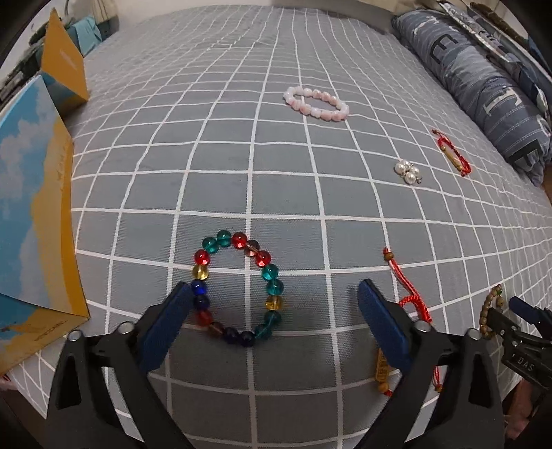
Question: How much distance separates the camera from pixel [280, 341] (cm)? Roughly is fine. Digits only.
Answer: 11

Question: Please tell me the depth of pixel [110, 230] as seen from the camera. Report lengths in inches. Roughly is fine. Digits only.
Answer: 5

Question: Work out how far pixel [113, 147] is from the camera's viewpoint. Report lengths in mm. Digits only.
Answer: 160

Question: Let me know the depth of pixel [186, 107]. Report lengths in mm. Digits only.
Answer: 197

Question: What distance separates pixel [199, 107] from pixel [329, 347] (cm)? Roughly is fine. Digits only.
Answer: 25

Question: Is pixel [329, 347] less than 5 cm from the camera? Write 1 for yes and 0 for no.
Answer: 0

